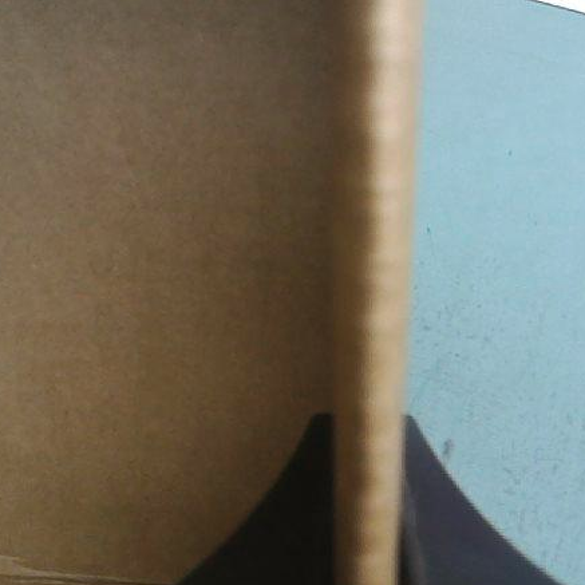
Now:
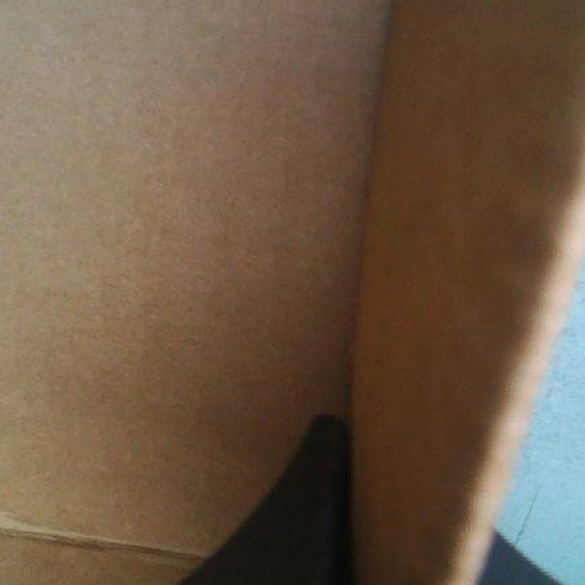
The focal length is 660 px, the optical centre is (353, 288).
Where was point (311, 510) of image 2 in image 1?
on the gripper
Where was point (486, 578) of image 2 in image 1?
on the gripper
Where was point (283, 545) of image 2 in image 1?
on the gripper
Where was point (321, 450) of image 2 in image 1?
on the gripper
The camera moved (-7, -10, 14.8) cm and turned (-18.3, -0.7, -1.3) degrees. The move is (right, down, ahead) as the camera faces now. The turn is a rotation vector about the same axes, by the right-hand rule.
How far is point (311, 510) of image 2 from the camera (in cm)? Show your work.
Match in image 1: it moves with the camera, so can't triangulate
Depth ≈ 8.6 cm
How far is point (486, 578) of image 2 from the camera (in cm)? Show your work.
Match in image 1: it moves with the camera, so can't triangulate
Depth ≈ 7.0 cm
